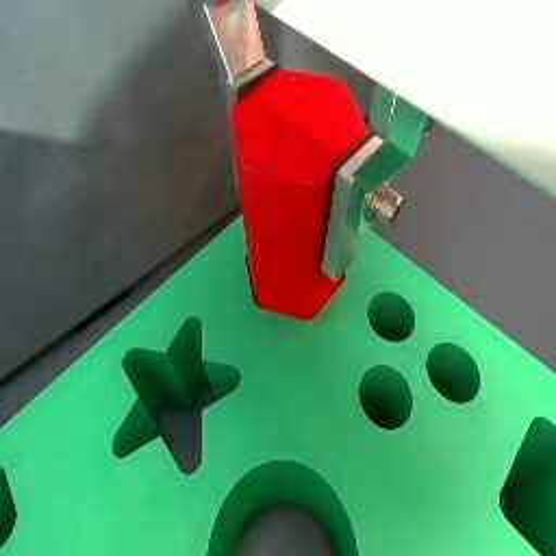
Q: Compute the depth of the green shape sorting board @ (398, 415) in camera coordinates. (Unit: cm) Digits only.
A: 15.7
